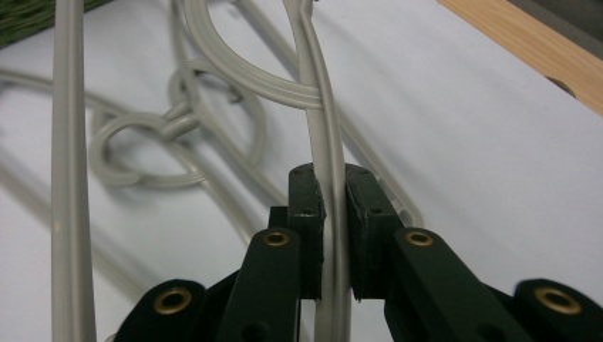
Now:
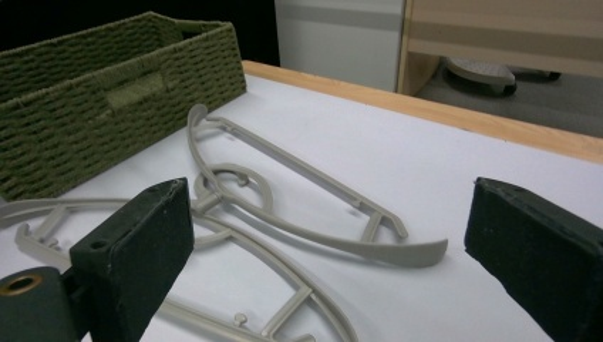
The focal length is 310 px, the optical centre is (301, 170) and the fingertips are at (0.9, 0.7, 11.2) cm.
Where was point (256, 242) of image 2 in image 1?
[230, 199]
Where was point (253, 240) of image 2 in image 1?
[229, 194]
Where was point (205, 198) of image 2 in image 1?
[178, 118]
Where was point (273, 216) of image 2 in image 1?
[255, 173]
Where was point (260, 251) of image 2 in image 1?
[231, 214]
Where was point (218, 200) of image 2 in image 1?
[193, 125]
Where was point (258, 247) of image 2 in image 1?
[229, 207]
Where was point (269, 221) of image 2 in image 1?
[253, 175]
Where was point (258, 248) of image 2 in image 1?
[228, 209]
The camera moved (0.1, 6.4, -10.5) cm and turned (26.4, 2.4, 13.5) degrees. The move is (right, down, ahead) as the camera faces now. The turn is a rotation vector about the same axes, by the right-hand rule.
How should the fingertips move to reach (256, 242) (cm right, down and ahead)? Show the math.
Same point in image 1: (230, 199)
Lens distortion: small
Corrected for the turn = (230, 199) rotated by (-26.4, -2.4, -13.5) degrees = (231, 384)
Disparity in y = 384 - 242 = 142 px
Pixels from centre = 384 - 170 = 214 px
Depth = (focal length * move down - pixels from centre * move ahead) / disparity = (310 * 6.4 - 214 * (-10.5)) / 142 = (1984 - (-2247)) / 142 = 4231 / 142 = 29.8 cm
Right of the camera = (x - centre x) * depth / focal length = (256 - 301) * 29.8 / 310 = -4.3 cm
Down from the camera = (y - centre y) * depth / focal length = (242 - 170) * 29.8 / 310 = 6.9 cm
Offset = (right, down, depth) - fingertips = (-4.3, 6.9, 29.8) - (0.9, 0.7, 11.2) = (-5.2, 6.2, 18.6) cm
Is that point where the fingertips would close? no
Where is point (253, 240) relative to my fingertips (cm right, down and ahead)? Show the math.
Same point in image 1: (229, 194)
Lens distortion: small
Corrected for the turn = (229, 194) rotated by (-26.4, -2.4, -13.5) degrees = (229, 378)
Disparity in y = 378 - 240 = 138 px
Pixels from centre = 378 - 170 = 208 px
Depth = (focal length * move down - pixels from centre * move ahead) / disparity = (310 * 6.4 - 208 * (-10.5)) / 138 = (1984 - (-2184)) / 138 = 4168 / 138 = 30.2 cm
Right of the camera = (x - centre x) * depth / focal length = (253 - 301) * 30.2 / 310 = -4.7 cm
Down from the camera = (y - centre y) * depth / focal length = (240 - 170) * 30.2 / 310 = 6.8 cm
Offset = (right, down, depth) - fingertips = (-4.7, 6.8, 30.2) - (0.9, 0.7, 11.2) = (-5.6, 6.1, 19.0) cm
Is that point where the fingertips would close? no
